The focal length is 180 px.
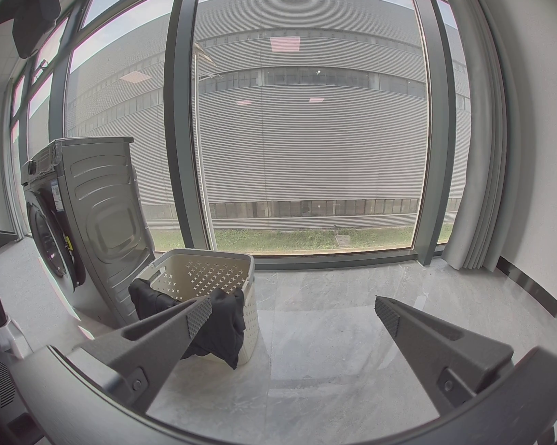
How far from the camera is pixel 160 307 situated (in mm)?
419

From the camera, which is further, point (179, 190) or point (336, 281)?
point (336, 281)

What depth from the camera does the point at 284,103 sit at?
0.80 m

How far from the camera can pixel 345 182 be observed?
0.95m

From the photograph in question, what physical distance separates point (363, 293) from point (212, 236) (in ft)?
3.13

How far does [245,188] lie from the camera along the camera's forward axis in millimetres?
987

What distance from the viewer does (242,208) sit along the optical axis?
40.76 inches

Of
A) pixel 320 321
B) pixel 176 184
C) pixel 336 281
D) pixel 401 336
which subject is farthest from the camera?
pixel 336 281

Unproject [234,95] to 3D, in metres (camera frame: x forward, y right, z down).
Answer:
(0.785, -0.241, -0.664)

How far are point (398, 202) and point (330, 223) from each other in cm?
46.5

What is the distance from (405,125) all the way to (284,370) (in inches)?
52.15

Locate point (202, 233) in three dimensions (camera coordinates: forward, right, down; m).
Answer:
(1.062, -0.472, 0.070)

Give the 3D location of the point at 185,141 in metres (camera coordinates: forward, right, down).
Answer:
(0.833, -0.501, -0.423)

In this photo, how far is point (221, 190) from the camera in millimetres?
999

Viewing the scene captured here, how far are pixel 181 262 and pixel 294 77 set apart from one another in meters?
1.02

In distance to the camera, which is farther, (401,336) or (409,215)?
(409,215)

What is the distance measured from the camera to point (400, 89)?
708 millimetres

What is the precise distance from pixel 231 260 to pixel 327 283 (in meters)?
0.57

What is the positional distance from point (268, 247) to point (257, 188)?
1.274 ft

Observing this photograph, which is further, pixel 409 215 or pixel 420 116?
pixel 409 215

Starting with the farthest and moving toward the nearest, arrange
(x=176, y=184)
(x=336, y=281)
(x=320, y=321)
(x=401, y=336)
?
1. (x=336, y=281)
2. (x=176, y=184)
3. (x=320, y=321)
4. (x=401, y=336)

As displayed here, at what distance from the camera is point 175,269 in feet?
2.18

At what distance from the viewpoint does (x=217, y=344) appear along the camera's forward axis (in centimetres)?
38.6
